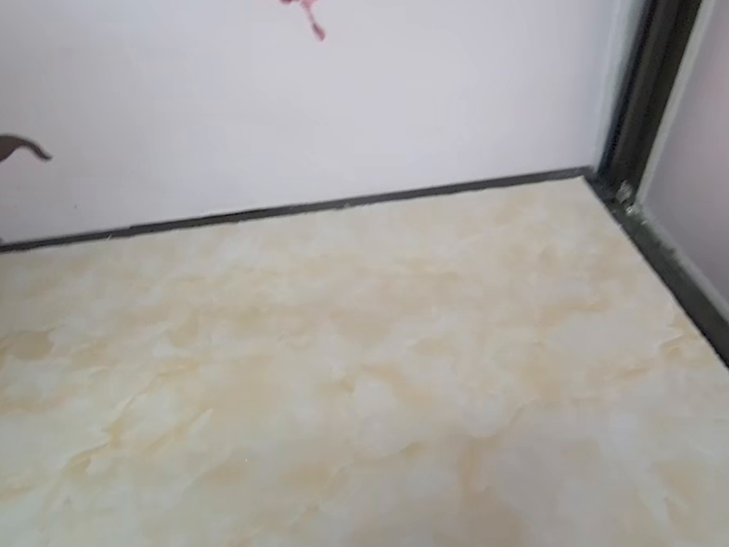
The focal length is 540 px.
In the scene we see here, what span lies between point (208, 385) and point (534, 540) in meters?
0.199

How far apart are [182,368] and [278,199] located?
0.193 meters

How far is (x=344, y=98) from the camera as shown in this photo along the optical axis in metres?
0.453

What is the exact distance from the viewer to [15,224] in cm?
46.4

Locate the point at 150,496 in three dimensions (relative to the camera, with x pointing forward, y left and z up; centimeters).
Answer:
(27.3, 10.9, -10.8)

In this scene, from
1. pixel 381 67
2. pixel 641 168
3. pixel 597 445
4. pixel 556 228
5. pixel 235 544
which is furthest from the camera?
pixel 641 168

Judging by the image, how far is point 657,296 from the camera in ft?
1.172

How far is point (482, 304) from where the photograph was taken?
14.17 inches

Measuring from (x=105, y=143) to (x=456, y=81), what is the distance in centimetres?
28.5

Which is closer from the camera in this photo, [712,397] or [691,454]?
[691,454]

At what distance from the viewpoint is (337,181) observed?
1.591 feet

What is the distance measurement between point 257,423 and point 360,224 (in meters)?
0.183

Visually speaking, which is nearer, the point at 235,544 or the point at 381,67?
the point at 235,544

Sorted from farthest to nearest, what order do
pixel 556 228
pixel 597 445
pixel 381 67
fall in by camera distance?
pixel 381 67
pixel 556 228
pixel 597 445

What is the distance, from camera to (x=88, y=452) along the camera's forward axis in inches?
11.59

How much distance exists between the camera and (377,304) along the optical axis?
366mm

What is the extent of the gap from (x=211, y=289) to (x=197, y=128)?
136 mm

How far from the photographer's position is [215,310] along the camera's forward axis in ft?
1.217

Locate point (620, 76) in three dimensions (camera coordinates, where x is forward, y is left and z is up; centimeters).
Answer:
(46.9, -21.8, 15.5)

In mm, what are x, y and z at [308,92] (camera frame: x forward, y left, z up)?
(447, 44, 133)

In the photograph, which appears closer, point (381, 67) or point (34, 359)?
point (34, 359)

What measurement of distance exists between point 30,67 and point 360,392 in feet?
1.069

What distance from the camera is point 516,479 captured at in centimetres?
26.7
